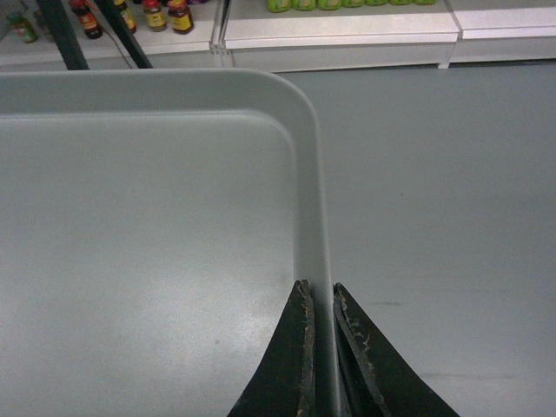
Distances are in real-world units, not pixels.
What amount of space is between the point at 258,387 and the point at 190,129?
0.10 metres

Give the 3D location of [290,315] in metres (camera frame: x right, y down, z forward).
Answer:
(0.002, 0.024, 0.082)

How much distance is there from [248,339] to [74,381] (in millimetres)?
50

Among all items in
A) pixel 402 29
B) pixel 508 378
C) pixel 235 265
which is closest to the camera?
pixel 235 265

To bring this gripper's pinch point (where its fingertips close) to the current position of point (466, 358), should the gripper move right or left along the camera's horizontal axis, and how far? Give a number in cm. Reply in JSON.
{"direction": "right", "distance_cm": 43.1}

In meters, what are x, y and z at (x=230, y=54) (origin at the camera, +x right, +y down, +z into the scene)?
(-0.209, -0.628, 1.356)

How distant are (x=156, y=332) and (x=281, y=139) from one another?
0.08 m

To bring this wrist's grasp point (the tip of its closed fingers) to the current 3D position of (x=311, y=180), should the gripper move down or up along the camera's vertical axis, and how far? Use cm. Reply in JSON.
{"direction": "up", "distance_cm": 3.5}

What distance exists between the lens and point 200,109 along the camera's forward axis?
0.13 meters

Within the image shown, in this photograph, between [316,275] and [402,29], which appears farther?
[402,29]

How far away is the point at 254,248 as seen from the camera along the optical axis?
0.12m

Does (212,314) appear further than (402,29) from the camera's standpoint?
No

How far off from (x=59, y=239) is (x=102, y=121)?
0.179 ft

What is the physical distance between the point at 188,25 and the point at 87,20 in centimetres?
38.3

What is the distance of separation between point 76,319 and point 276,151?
0.289 ft

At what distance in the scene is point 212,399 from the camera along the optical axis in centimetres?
9.5

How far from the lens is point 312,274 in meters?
0.09

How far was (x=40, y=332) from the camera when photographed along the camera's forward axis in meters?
0.10

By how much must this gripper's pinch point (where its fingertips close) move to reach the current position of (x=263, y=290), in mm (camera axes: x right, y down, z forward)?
(-15, 1, 6)

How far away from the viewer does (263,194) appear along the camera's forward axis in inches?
5.12

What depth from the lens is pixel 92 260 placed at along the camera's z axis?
0.11 meters

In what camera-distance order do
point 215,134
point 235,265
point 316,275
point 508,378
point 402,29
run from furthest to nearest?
1. point 402,29
2. point 508,378
3. point 215,134
4. point 235,265
5. point 316,275

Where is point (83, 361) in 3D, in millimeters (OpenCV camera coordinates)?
(-57, 42, 99)

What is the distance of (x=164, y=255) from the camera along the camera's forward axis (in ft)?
0.36

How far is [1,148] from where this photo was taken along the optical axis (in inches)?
5.50

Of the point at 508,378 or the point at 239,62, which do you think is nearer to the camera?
the point at 508,378

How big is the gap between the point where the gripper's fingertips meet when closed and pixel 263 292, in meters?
0.02
